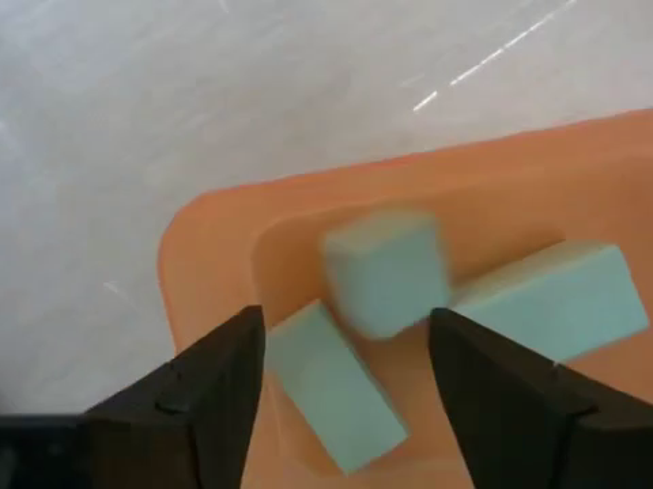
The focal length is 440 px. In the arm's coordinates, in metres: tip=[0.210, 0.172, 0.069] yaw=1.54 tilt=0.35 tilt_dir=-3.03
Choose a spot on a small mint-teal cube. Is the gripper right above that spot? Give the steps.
Small mint-teal cube: at (388, 272)
Spot straight below the gripper: (345, 305)
Error right in the image ≈ 0.014 m
Error up in the image ≈ 0.011 m
Image right, in the arm's axes = (cos(yaw), sin(yaw)) = (cos(1.54), sin(1.54)) = (0.031, 1.000)
Image up, in the arm's axes = (-sin(yaw), cos(yaw)) = (-1.000, 0.031)
Move = error right * image right + error up * image up = 0.014 * (0.031, 1.000) + 0.011 * (-1.000, 0.031) = (-0.011, 0.014) m
New position = tip + move = (0.210, 0.172) + (-0.011, 0.014) = (0.199, 0.186) m
Distance to move = sqrt((-0.011)^2 + 0.014^2) = 0.018 m
Lined up (within 0.02 m)? 0.018 < 0.02, so yes
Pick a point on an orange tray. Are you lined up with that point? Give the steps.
Orange tray: at (623, 178)
Spot straight below the gripper: (345, 305)
Error right in the image ≈ 0.106 m
Error up in the image ≈ 0.045 m
Image right, in the arm's axes = (cos(yaw), sin(yaw)) = (cos(1.54), sin(1.54)) = (0.031, 1.000)
Image up, in the arm's axes = (-sin(yaw), cos(yaw)) = (-1.000, 0.031)
Move = error right * image right + error up * image up = 0.106 * (0.031, 1.000) + 0.045 * (-1.000, 0.031) = (-0.042, 0.107) m
New position = tip + move = (0.210, 0.172) + (-0.042, 0.107) = (0.168, 0.279) m
Distance to move = sqrt((-0.042)^2 + 0.107^2) = 0.115 m
Lined up (within 0.02 m)? 0.115 >= 0.02, so no
